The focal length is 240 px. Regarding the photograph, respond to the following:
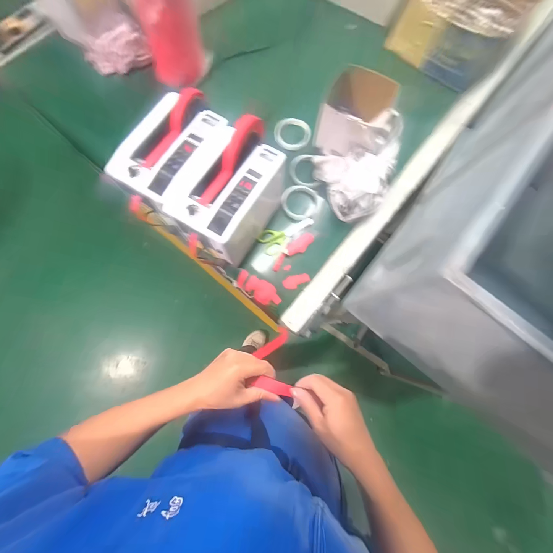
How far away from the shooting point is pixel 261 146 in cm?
45.7

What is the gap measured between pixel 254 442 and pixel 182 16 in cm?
86.6

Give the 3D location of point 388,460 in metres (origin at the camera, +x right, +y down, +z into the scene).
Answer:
(0.554, 0.911, 1.195)

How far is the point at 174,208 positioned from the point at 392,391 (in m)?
1.35

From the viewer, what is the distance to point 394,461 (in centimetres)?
117.8

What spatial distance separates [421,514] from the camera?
3.349ft

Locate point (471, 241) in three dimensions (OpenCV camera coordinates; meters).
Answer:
(0.195, -0.035, 0.243)

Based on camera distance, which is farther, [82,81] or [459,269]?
[82,81]

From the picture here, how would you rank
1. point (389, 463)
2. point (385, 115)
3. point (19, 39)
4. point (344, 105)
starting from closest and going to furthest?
point (385, 115) → point (344, 105) → point (19, 39) → point (389, 463)

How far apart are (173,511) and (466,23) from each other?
41.25 inches

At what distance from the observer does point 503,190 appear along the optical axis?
25.7 centimetres

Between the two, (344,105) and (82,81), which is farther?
(82,81)

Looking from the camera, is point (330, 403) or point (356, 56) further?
point (356, 56)

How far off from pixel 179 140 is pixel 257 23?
597 millimetres

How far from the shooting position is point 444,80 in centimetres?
66.9

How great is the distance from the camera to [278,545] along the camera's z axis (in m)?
0.18

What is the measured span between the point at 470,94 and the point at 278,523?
3.248ft

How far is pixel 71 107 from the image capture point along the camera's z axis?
2.934 feet

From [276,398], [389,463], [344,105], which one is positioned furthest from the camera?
[389,463]

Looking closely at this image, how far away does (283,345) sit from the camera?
42.65 inches

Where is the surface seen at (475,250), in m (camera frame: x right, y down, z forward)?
(0.198, -0.026, 0.241)

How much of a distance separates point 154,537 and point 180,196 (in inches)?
16.55

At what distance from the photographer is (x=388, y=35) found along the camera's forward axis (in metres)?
0.71
